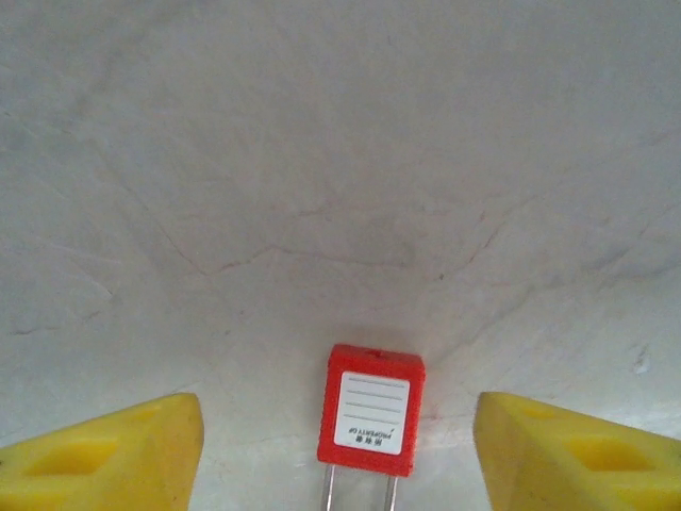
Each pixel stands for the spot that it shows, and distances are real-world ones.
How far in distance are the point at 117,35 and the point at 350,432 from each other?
0.207 meters

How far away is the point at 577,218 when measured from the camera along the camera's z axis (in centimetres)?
17.3

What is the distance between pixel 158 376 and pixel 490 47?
0.685 ft

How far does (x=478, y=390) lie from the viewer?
0.179 m

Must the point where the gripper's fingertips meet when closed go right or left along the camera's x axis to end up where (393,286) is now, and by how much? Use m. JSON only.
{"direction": "right", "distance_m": 0.025}

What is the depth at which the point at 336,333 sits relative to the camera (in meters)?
0.186

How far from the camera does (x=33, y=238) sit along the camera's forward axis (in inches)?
7.94

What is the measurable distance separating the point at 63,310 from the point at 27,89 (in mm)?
108

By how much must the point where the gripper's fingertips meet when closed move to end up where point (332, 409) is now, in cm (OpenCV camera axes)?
(-0.2, 2.6, 7.4)

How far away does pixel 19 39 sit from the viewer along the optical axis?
7.86 inches

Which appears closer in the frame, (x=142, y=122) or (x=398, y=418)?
(x=398, y=418)

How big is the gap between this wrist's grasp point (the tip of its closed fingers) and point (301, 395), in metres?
0.101

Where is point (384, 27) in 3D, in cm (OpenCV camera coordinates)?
(2.2, -10.0, 18.0)

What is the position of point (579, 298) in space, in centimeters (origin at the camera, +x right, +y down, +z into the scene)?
(10.3, 1.7, 17.4)

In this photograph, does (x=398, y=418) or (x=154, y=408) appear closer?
(x=154, y=408)

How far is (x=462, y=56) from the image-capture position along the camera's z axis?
0.177 metres

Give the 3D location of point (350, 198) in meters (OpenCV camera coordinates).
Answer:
(0.007, -0.026, 0.184)

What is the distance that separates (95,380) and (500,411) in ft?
0.631

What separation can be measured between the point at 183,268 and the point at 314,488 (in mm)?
117

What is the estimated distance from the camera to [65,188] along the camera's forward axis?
0.199 metres

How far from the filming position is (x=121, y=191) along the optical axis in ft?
0.642

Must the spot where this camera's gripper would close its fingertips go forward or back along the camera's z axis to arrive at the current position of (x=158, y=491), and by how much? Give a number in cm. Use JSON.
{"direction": "back", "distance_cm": 2.0}

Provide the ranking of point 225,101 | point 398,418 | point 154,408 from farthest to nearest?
point 225,101 → point 398,418 → point 154,408

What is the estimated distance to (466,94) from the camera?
0.177m

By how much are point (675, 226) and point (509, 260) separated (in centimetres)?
6.7

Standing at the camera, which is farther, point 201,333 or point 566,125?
point 201,333

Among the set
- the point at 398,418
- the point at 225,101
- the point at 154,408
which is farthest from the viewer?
the point at 225,101
